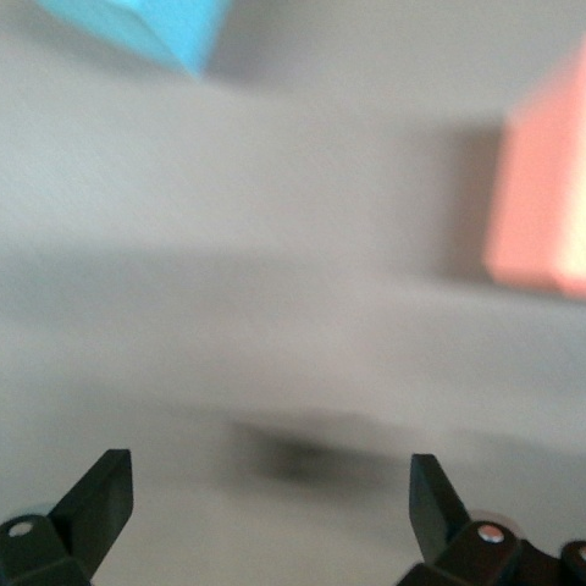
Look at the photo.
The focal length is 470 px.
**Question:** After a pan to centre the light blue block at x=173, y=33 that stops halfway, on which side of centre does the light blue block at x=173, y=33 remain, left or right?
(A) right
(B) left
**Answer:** B

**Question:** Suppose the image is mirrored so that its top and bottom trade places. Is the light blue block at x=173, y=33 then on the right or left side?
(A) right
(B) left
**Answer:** B

